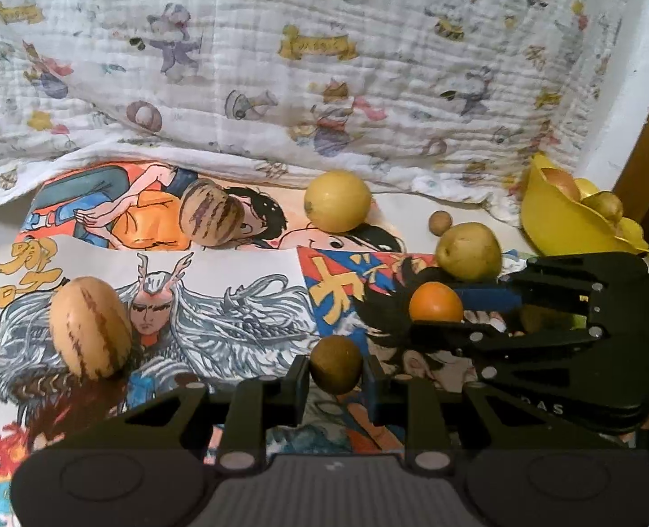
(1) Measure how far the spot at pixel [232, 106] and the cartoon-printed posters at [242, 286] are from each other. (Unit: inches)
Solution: About 6.4 inches, straight-line.
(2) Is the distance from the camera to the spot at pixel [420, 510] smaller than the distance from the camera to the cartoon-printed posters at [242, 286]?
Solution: yes
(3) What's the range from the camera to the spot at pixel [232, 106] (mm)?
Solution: Close to 267 millimeters.
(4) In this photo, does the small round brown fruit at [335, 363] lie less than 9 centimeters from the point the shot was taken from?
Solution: no
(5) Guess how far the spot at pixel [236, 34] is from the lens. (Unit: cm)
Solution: It's 22.2 centimeters away.
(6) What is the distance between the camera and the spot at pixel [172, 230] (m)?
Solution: About 0.254 meters.
